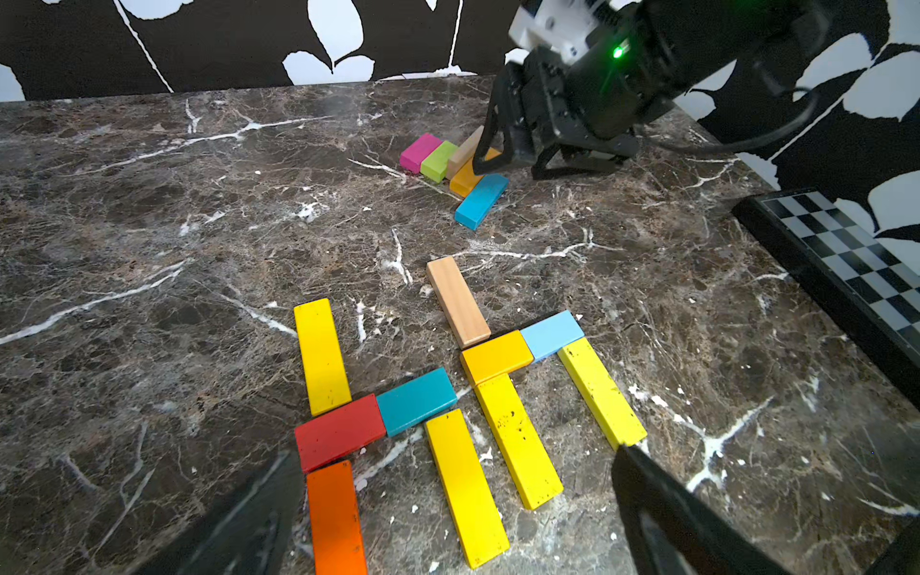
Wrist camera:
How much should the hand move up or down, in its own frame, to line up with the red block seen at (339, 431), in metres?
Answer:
0.111 m down
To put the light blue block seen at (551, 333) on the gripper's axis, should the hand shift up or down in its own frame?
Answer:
down
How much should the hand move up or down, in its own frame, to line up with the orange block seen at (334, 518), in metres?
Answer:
0.138 m down
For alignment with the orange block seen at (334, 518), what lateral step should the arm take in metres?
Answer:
0.076 m to the left
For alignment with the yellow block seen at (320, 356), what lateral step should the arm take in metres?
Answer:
0.107 m to the left
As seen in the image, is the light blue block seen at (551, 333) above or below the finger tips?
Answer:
above
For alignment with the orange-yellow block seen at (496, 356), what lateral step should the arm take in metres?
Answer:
0.039 m to the right
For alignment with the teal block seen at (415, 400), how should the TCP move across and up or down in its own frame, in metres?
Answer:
0.029 m to the left, 0.107 m down
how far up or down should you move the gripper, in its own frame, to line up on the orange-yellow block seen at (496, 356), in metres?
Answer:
0.098 m down
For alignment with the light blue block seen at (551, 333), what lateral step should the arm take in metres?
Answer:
0.095 m to the right
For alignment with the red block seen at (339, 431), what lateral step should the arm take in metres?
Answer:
0.082 m to the left
